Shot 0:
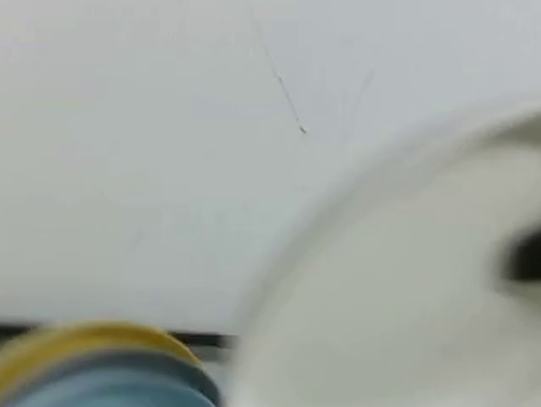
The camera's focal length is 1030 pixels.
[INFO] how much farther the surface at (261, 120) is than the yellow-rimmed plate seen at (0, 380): 181mm
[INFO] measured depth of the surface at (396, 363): 437mm
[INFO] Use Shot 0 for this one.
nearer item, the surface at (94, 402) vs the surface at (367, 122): The surface at (94, 402)
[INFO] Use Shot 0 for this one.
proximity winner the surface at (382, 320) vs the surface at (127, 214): The surface at (382, 320)
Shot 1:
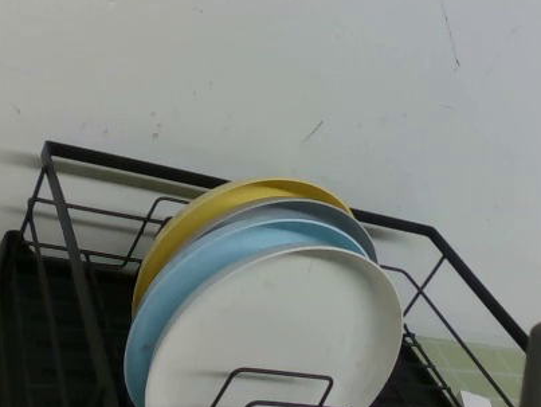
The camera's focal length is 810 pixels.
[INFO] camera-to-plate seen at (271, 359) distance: 612mm
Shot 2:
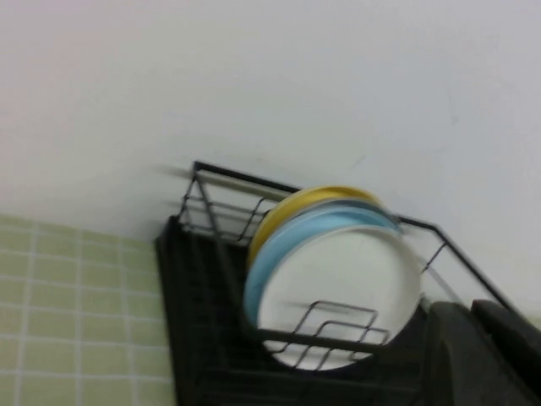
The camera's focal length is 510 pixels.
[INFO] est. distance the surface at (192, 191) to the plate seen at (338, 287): 253mm
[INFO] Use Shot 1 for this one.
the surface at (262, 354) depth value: 606mm
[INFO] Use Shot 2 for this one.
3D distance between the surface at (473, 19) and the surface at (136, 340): 574mm
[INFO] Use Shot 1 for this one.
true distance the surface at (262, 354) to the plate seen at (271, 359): 10mm
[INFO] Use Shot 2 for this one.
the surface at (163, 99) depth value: 645mm
